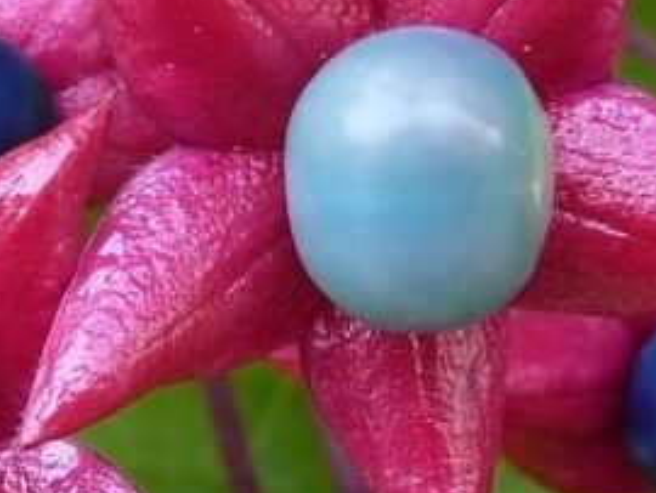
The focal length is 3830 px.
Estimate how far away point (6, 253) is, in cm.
10.4
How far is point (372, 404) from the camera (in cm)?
10.6
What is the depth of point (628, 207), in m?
0.105
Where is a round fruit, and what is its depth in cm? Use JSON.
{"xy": [419, 178], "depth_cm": 10.1}
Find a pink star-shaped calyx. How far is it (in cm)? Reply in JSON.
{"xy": [244, 88], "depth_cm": 10.6}
